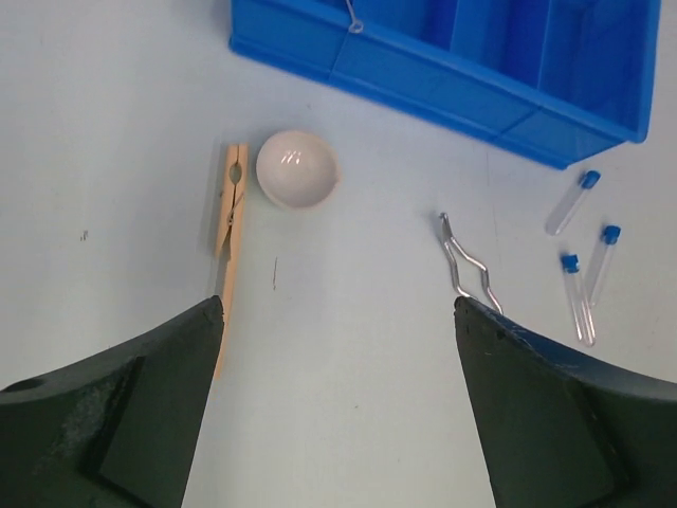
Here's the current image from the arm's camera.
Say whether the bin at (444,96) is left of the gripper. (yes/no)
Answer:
no
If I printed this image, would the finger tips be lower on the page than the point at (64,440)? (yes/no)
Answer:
no
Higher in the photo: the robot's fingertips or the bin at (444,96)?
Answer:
the bin at (444,96)
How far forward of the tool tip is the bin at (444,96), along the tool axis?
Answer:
0.234 meters
